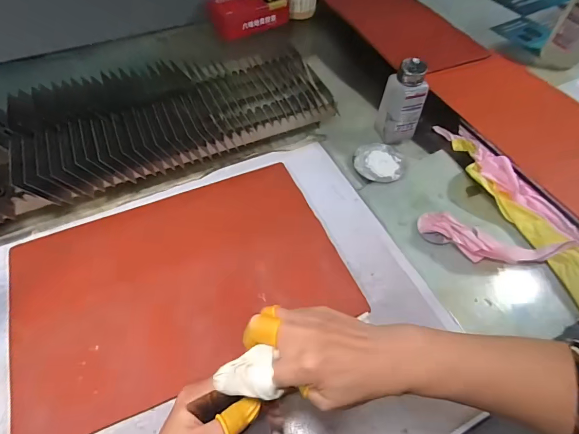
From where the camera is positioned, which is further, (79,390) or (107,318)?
(107,318)

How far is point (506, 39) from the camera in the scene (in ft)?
2.56

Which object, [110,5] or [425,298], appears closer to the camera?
[425,298]

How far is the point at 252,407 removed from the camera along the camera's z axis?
0.27 metres

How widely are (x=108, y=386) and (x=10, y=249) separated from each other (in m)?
0.24

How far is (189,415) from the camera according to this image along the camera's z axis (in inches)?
10.38

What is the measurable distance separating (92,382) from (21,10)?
122.3 centimetres

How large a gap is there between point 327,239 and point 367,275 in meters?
0.07

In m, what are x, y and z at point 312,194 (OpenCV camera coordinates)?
(0.034, -0.033, 0.519)

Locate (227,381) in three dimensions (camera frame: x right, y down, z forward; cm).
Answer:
(-4.6, 12.4, 26.1)

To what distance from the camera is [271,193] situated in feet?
1.70

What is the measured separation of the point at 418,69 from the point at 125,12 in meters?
1.27

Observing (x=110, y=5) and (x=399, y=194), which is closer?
(x=399, y=194)

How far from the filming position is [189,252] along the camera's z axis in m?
0.45

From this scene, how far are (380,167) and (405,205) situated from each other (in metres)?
0.08

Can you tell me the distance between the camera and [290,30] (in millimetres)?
879

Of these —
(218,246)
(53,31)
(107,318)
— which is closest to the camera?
(107,318)

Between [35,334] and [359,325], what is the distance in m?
0.37

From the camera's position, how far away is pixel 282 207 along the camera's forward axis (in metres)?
0.50

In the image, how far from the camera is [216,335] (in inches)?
15.02

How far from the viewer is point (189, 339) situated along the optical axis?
0.38 m

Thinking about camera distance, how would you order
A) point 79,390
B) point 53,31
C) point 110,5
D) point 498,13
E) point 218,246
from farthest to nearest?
point 110,5
point 53,31
point 498,13
point 218,246
point 79,390

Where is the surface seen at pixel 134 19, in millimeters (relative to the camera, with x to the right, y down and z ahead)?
(-600, -763, 1346)
